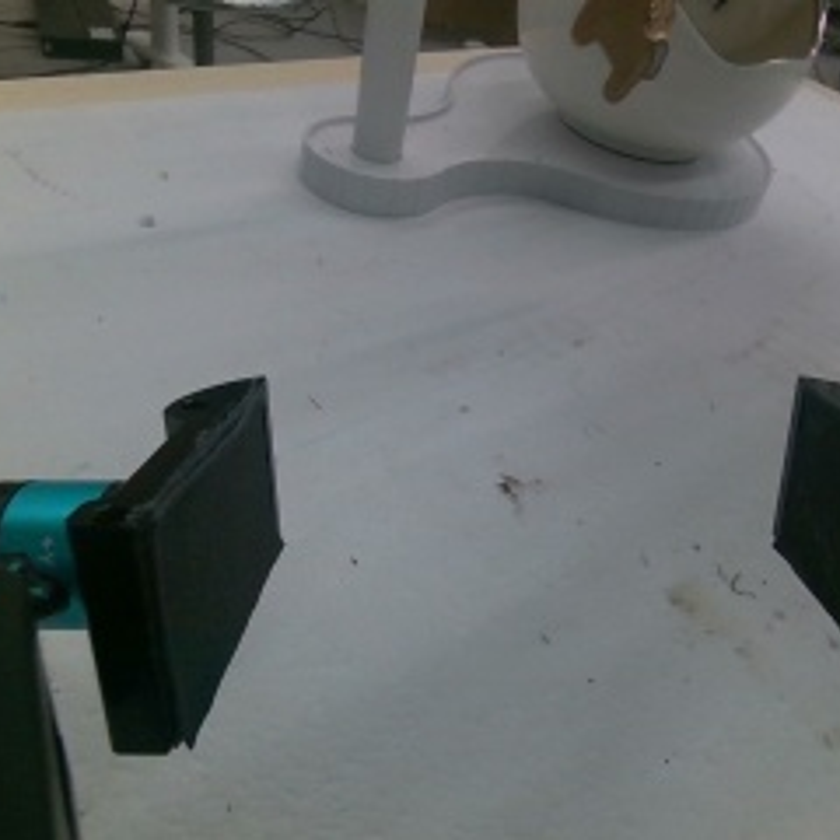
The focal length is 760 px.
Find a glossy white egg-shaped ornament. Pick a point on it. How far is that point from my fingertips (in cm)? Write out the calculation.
Where the fingertips would meet: at (527, 470), depth ~ 11.4 cm
Glossy white egg-shaped ornament: at (666, 68), depth ~ 30.6 cm
Forward = object depth - fingertip depth = 30.6 - 11.4 = 19.2 cm
Right of the fingertips ~ 7.3 cm
Down from the fingertips ~ -15.0 cm
Total distance = sqrt(forward**2 + right**2 + down**2) = sqrt(19.2**2 + 7.3**2 + (-15.0)**2) = 25.4 cm
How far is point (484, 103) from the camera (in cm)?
37.3
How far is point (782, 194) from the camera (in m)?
0.408
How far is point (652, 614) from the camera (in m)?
0.183
